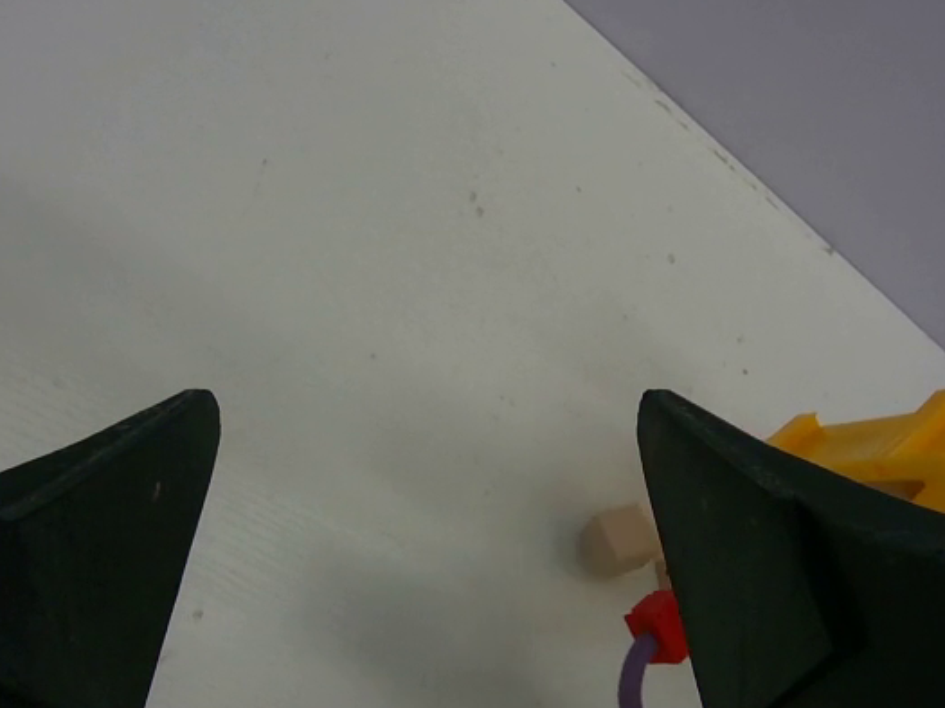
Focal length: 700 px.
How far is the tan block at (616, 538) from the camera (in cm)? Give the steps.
Actual size ≈ 4.0 cm
Edge pixels: (608, 510), (626, 573)
Apparent size = √((626 - 608)² + (573 - 510)²) = 66 px
Distance from the camera = focal length × actual size / apparent size = 700 × 4.0 / 66 = 42.4 cm
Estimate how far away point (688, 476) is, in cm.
11.8
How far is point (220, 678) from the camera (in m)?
0.307
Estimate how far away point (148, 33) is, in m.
0.385
